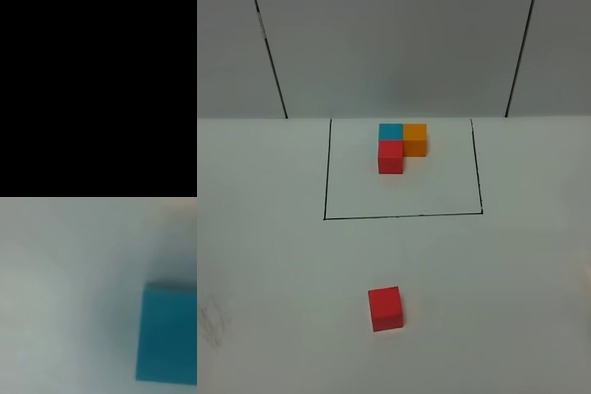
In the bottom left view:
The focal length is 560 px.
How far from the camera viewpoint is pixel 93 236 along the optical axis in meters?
0.278

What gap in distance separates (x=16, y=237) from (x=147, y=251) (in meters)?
0.065

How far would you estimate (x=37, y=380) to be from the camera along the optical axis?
0.931 feet

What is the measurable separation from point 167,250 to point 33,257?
0.066 meters

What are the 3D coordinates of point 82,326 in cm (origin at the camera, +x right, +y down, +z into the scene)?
(-0.8, 1.5, 28.1)

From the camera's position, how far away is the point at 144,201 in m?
0.275

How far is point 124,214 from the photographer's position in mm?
276

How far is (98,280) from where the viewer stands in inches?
10.98

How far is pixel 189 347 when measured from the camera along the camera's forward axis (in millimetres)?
238

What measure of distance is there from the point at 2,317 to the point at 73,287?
0.039 meters

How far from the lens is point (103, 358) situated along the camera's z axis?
280 millimetres

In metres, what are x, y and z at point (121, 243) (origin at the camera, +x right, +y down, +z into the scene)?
(0.011, -0.026, 0.277)

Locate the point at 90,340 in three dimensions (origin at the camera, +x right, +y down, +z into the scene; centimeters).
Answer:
(-0.4, 2.2, 28.1)

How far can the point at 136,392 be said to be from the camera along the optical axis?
28.0 cm

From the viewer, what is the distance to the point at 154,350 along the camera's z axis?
9.42 inches
